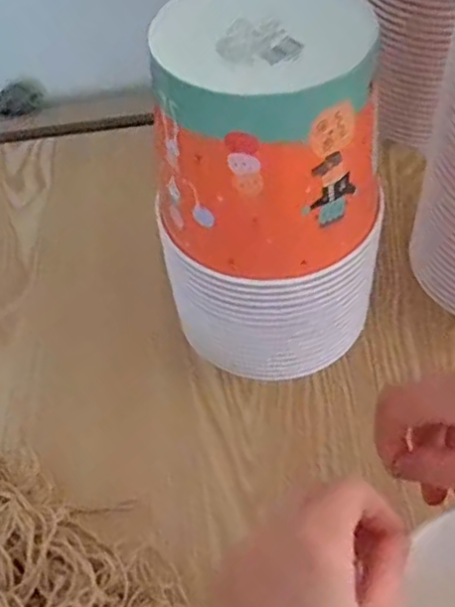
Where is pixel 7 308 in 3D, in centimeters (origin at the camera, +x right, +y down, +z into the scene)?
(-19.8, 0.4, 57.6)

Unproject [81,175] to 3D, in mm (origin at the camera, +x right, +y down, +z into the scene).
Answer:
(-152, -135, 659)

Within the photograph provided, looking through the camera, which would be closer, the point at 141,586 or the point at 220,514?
the point at 141,586

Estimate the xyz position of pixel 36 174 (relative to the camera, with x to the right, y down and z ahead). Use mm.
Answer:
(-204, -138, 673)

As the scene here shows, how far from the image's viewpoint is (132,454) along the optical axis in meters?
0.48

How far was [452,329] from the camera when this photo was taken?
52.2 centimetres

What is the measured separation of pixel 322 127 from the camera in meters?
0.33

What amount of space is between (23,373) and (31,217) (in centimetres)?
18.1

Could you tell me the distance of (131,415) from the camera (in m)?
0.50

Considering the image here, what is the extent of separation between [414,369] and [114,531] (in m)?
0.26

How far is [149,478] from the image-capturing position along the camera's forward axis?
46.7cm

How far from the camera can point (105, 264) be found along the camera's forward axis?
59.6cm

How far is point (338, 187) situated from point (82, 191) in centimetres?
35.5

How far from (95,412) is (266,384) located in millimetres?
137

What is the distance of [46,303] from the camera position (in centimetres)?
57.8

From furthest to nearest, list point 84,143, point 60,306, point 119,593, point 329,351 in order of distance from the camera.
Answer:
point 84,143 → point 60,306 → point 329,351 → point 119,593

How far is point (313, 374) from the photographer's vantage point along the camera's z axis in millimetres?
499

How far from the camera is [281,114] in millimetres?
320

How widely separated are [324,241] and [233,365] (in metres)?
0.15

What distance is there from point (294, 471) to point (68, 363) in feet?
0.69

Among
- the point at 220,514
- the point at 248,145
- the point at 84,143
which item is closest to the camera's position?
the point at 248,145

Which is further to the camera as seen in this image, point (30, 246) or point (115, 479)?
point (30, 246)

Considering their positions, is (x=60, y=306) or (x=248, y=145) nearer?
(x=248, y=145)
